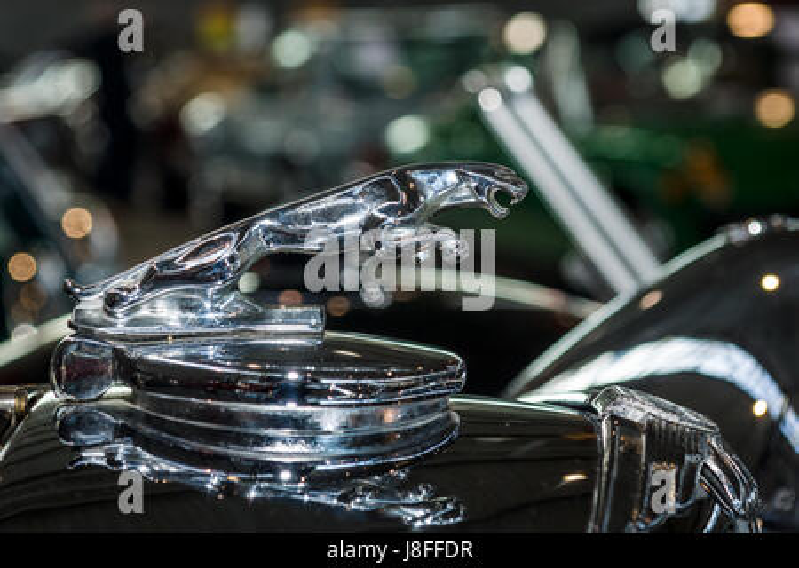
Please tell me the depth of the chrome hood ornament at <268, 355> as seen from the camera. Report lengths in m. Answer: 0.622 meters.
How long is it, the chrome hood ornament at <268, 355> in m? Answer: Probably 0.203 meters.
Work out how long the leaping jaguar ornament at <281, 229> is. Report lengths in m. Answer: It's about 0.190 meters long.
